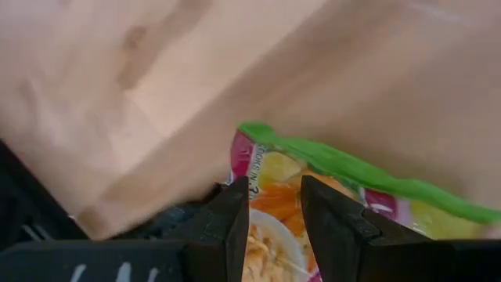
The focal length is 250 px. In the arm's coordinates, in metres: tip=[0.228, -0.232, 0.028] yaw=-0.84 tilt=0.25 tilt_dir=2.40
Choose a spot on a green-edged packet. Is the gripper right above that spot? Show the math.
Green-edged packet: pixel (344, 176)
Where the gripper would land: (276, 185)
Error right in the image ≈ 0.029 m
Error up in the image ≈ -0.001 m
Image right, in the arm's axes = (cos(yaw), sin(yaw)) = (cos(-0.84), sin(-0.84)) = (0.667, -0.745)
Image up, in the arm's axes = (-sin(yaw), cos(yaw)) = (0.745, 0.667)
Move = error right × image right + error up × image up = 0.029 × (0.667, -0.745) + (-0.001) × (0.745, 0.667) = (0.019, -0.022) m
Goal = tip + move = (0.228, -0.232) + (0.019, -0.022) = (0.247, -0.254) m
Distance to move = √(0.019² + (-0.022)²) = 0.029 m
Lined up (within 0.02 m)? 0.029 ≥ 0.02, so no
